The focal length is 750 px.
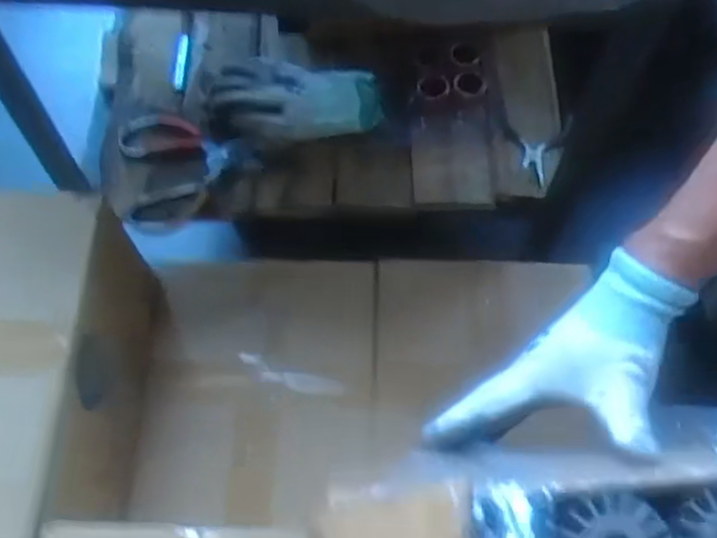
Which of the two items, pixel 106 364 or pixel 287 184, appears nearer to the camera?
pixel 106 364

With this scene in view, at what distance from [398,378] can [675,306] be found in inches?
13.43

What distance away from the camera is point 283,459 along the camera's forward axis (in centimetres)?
67.6

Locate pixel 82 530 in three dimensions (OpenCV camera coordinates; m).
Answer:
(-0.189, 0.180, 0.515)

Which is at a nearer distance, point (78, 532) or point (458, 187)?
point (78, 532)

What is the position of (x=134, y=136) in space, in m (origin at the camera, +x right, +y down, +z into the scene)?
(-0.262, -0.155, 0.876)

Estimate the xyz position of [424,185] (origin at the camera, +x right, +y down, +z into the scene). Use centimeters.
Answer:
(7.5, -9.6, 85.4)

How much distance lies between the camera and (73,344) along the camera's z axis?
575 mm

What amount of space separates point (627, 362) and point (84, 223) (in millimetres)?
427

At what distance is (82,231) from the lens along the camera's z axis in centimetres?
60.6

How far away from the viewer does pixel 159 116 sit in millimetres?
888

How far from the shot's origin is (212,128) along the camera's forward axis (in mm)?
863

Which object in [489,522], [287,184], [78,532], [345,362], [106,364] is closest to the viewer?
[489,522]

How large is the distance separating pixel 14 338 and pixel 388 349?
1.121 ft

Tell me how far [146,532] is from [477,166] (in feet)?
1.765

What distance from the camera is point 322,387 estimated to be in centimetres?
72.6

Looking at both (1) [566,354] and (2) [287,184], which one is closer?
(1) [566,354]

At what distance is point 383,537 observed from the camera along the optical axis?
0.299m

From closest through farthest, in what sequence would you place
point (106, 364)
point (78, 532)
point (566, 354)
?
point (566, 354), point (78, 532), point (106, 364)

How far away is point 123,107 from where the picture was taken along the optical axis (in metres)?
0.910

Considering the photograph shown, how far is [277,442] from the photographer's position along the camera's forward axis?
27.05 inches

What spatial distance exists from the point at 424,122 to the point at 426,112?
12 millimetres

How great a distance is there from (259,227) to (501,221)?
0.283 metres
